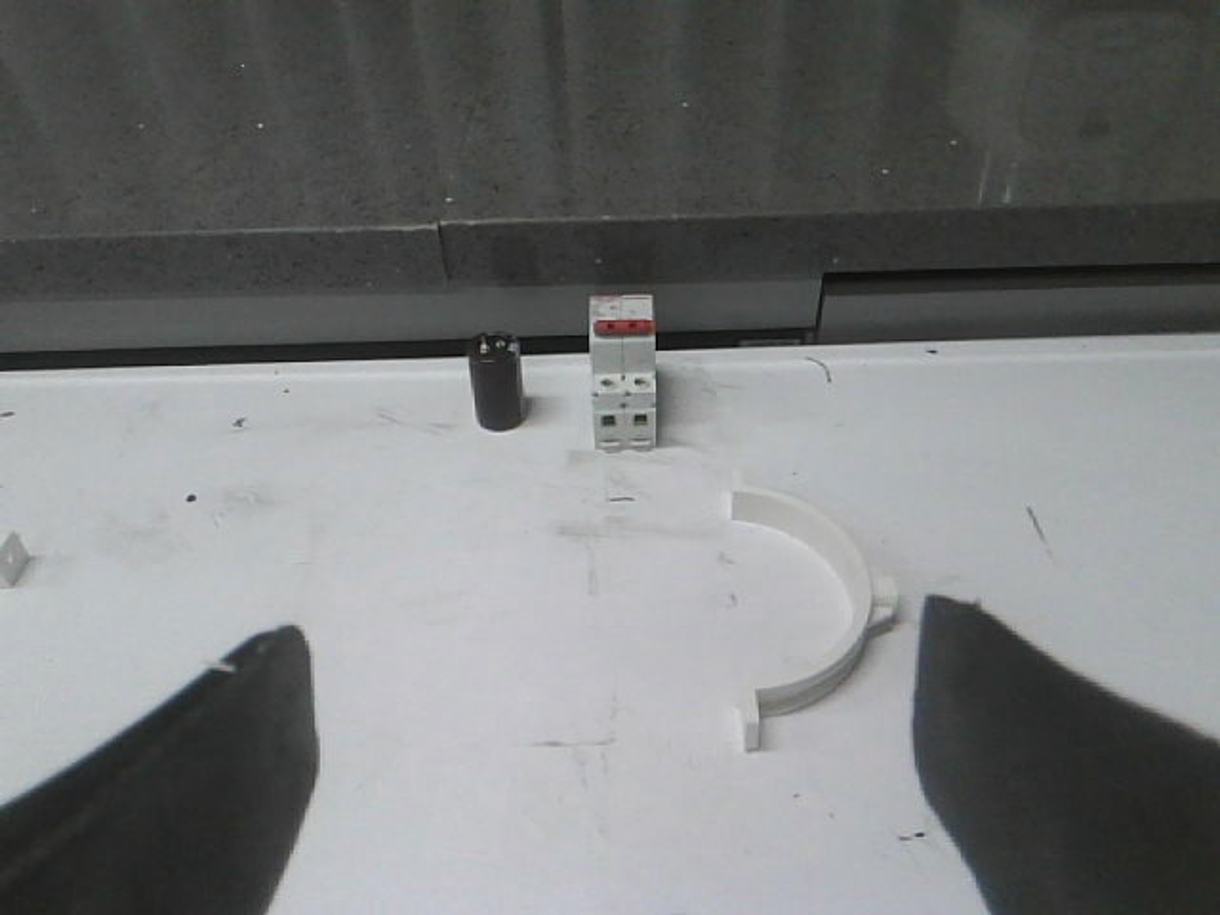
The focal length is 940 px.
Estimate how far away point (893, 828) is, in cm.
35.8
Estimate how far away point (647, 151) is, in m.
0.593
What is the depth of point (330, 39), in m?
0.779
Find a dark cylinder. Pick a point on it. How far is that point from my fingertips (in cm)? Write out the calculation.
Where the fingertips would meet: at (627, 693), depth ≈ 11.7 cm
Dark cylinder: at (492, 353), depth ≈ 51.2 cm
Ahead = object depth - fingertip depth = 51.2 - 11.7 = 39.5 cm
Right of the fingertips ≈ -6.4 cm
Down from the fingertips ≈ -7.7 cm
Straight-line distance = √(ahead² + right² + down²) = √(39.5² + (-6.4)² + (-7.7)²) = 40.7 cm
